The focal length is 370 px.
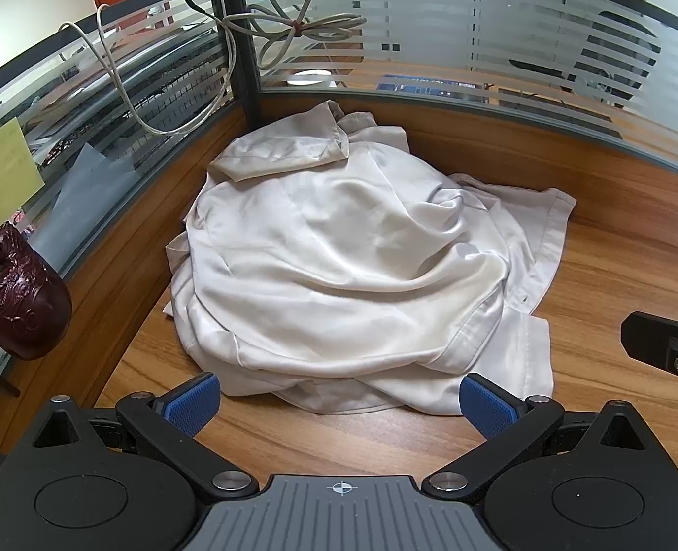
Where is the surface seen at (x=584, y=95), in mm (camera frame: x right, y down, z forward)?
(300, -224, 343)

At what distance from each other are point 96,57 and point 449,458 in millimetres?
507

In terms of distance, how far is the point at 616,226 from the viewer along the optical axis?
44.5 centimetres

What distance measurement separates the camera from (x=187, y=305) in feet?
1.24

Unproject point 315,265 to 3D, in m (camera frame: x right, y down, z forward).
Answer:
(-0.025, -0.010, 0.381)

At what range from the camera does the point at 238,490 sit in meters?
0.06

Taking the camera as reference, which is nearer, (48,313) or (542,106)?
(48,313)

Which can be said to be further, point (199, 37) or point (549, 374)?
point (199, 37)

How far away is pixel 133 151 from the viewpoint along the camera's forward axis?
35.6 centimetres

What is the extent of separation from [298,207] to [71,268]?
0.25 meters

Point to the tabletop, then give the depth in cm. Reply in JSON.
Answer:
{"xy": [616, 287], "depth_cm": 38.0}

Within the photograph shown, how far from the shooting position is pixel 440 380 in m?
0.32

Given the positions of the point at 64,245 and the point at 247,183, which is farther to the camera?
the point at 247,183

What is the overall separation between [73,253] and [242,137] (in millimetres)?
276

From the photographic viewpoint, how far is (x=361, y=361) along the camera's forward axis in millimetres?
332

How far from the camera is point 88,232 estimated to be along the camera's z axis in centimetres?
32.4

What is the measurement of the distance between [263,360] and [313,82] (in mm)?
380

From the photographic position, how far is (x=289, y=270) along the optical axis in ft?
1.21
